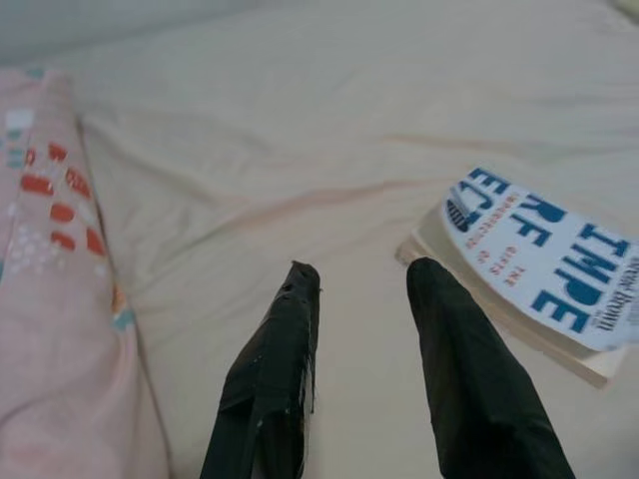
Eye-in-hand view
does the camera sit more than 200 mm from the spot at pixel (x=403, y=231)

Yes

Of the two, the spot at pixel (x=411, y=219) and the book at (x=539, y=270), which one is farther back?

The spot at pixel (x=411, y=219)

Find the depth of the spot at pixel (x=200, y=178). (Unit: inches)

Approximately 20 in

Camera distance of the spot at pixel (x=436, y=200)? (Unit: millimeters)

Approximately 443 mm

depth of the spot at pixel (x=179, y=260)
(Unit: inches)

Approximately 17 in

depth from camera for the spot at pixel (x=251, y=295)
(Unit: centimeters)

Approximately 41 cm

